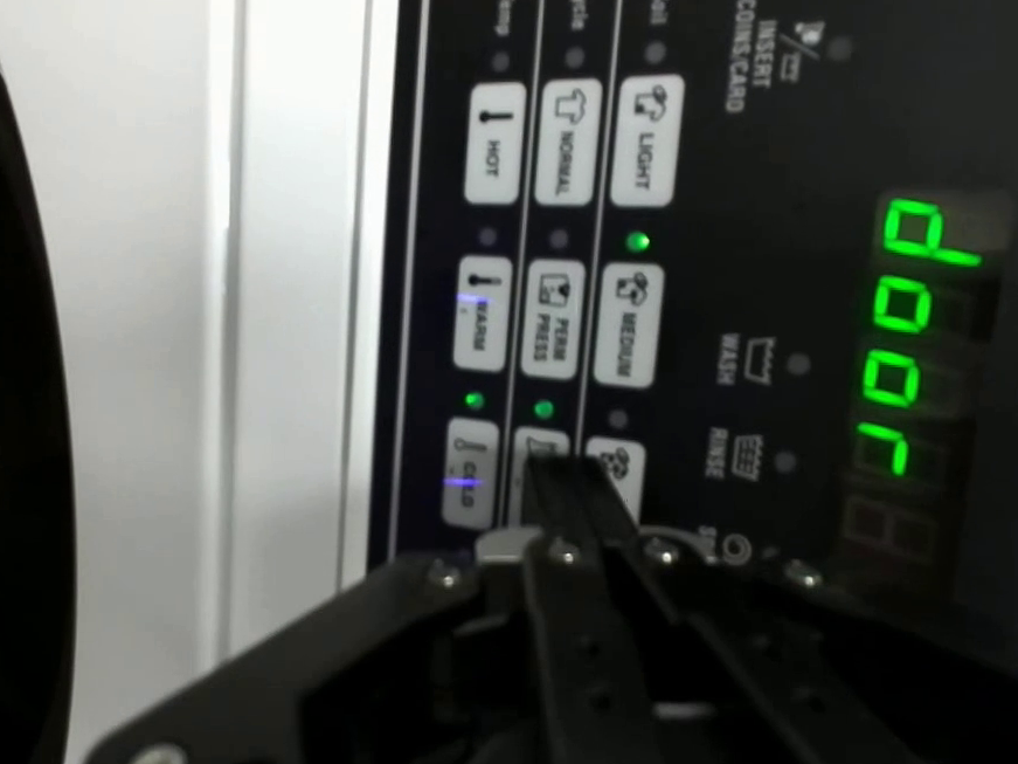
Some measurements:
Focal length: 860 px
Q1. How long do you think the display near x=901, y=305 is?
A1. 6.5 centimeters or so.

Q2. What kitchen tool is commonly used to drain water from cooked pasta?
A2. A colander

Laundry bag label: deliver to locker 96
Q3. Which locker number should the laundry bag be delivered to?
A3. Locker 96

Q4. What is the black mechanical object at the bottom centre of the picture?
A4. A gripper

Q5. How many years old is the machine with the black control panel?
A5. The photo doesn't show how old the machine is, so I can't tell.

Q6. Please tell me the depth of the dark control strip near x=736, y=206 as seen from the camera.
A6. Roughly 16.6 centimeters.

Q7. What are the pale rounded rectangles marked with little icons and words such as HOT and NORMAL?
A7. Buttons

